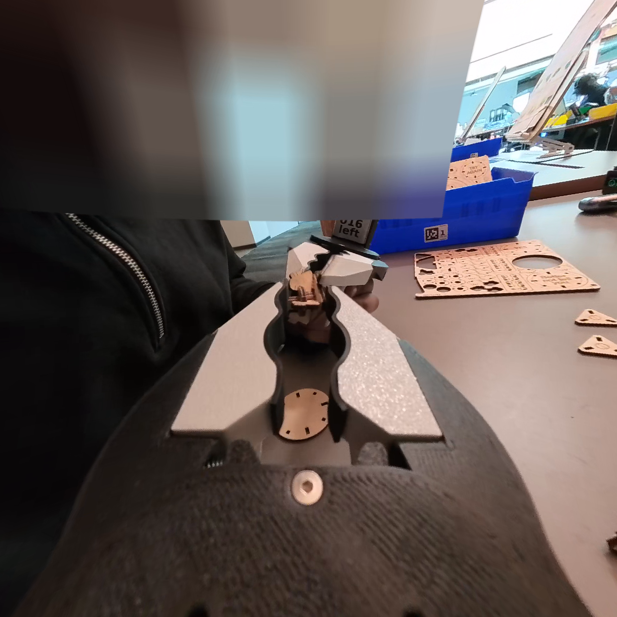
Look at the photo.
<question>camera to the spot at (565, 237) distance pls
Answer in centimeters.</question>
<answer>Somewhere near 41.4 cm.</answer>
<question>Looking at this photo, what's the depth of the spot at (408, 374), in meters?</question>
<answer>The spot at (408, 374) sits about 0.079 m away.</answer>
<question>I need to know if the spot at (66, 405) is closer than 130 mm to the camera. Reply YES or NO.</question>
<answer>NO</answer>
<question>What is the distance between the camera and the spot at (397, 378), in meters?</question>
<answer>Estimated at 0.078 m.</answer>
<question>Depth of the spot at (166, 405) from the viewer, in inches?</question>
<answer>Roughly 2.7 in.</answer>
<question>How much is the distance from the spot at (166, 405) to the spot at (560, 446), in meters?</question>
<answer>My estimate is 0.222 m.</answer>
